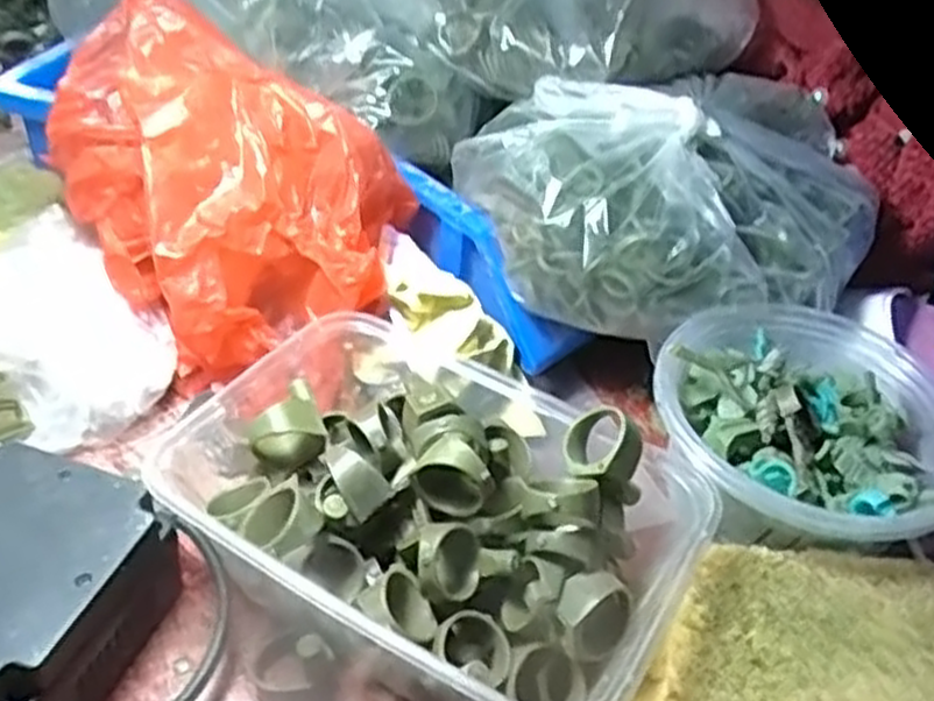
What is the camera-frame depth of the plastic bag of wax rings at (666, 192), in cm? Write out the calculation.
Opposite edges: (459, 195), (872, 187)
True span across the line of sight ~ 18.1 cm
Apparent span = sqrt((872 - 459)**2 + (195 - 187)**2) = 413 px
Focal length ~ 900 px
Distance from the camera = focal length * true span / apparent span = 900 * 18.1 / 413 = 39.4 cm
